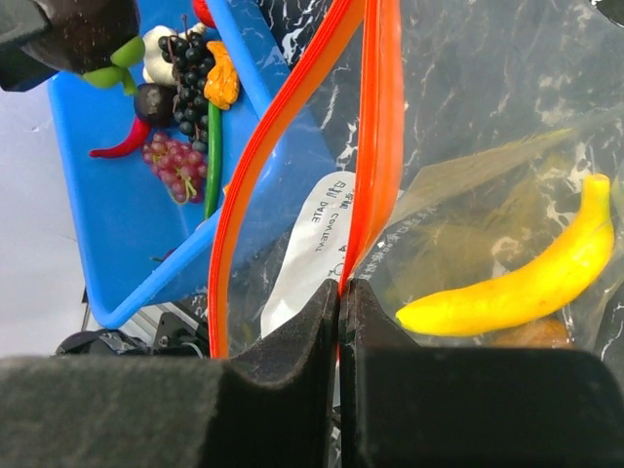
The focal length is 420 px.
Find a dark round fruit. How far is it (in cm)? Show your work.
Position in the image: (153, 97)
Edges: (153, 126), (155, 84)
Size in the image = sqrt((155 - 153)^2 + (126 - 84)^2) = 42 px
Actual size: about 5.4 cm
Depth = focal length * actual size / size in the image = 420 * 5.4 / 42 = 54.0 cm
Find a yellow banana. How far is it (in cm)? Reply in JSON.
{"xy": [500, 302], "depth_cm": 29.1}
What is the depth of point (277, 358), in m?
0.078
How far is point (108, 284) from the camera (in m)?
0.453
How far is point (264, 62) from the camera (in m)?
0.414
